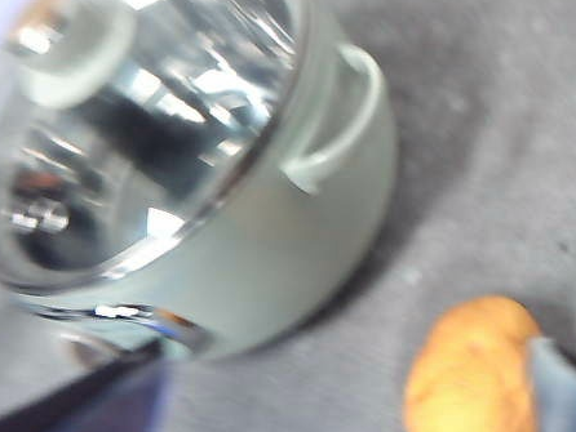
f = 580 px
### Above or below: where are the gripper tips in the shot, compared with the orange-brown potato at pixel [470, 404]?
Above.

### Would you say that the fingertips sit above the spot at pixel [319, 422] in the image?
Yep.

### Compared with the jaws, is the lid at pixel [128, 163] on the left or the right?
left

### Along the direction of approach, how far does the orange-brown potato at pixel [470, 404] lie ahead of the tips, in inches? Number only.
3.8

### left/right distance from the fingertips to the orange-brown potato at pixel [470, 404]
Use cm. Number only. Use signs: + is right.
5.3

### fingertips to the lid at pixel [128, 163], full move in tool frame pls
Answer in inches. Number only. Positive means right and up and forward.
[-6.1, -1.1, 11.4]

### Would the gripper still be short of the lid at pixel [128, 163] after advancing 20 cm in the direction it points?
Yep.

